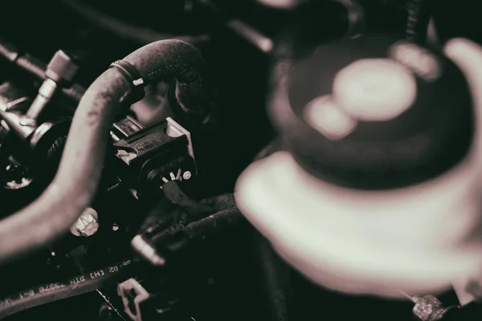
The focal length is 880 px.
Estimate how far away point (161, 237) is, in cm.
41.2
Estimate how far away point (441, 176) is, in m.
0.290
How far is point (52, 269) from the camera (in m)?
0.500
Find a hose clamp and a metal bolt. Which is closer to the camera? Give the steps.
Hose clamp: at (131, 80), depth ≈ 41.4 cm
Metal bolt: at (86, 223), depth ≈ 46.1 cm
Compare the depths: 41.4 < 46.1
Closer: hose clamp
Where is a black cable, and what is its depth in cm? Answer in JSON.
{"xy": [214, 224], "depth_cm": 43.8}
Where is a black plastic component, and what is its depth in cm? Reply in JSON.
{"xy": [373, 140], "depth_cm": 28.6}
